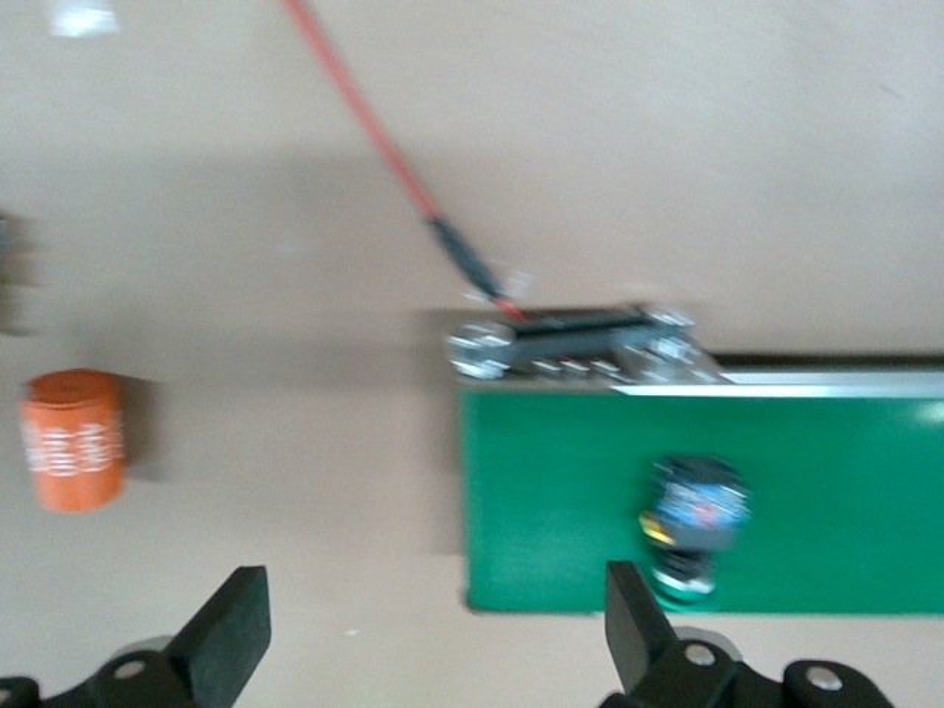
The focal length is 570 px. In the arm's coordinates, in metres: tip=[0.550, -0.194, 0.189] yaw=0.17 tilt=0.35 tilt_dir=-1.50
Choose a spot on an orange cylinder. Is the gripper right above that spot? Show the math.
Orange cylinder: at (74, 441)
Where the gripper would land: (464, 373)
Error right in the image: about -0.235 m
Error up in the image: about -0.055 m
Image right, in the arm's axes = (cos(yaw), sin(yaw)) = (cos(0.17), sin(0.17)) = (0.986, 0.169)
Image up, in the arm's axes = (-sin(yaw), cos(yaw)) = (-0.169, 0.986)
Move = error right * image right + error up * image up = -0.235 * (0.986, 0.169) + (-0.055) * (-0.169, 0.986) = (-0.222, -0.094) m
New position = tip + move = (0.550, -0.194) + (-0.222, -0.094) = (0.328, -0.288) m
Length of the move = sqrt((-0.222)^2 + (-0.094)^2) = 0.241 m
Lined up (within 0.02 m)? 0.241 >= 0.02, so no
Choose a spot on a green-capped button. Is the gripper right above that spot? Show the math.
Green-capped button: at (691, 525)
Where the gripper would land: (464, 373)
Error right in the image: about 0.119 m
Error up in the image: about -0.083 m
Image right, in the arm's axes = (cos(yaw), sin(yaw)) = (cos(0.17), sin(0.17)) = (0.986, 0.169)
Image up, in the arm's axes = (-sin(yaw), cos(yaw)) = (-0.169, 0.986)
Move = error right * image right + error up * image up = 0.119 * (0.986, 0.169) + (-0.083) * (-0.169, 0.986) = (0.131, -0.062) m
New position = tip + move = (0.550, -0.194) + (0.131, -0.062) = (0.681, -0.256) m
Length of the move = sqrt(0.131^2 + (-0.062)^2) = 0.145 m
Lined up (within 0.02 m)? 0.145 >= 0.02, so no
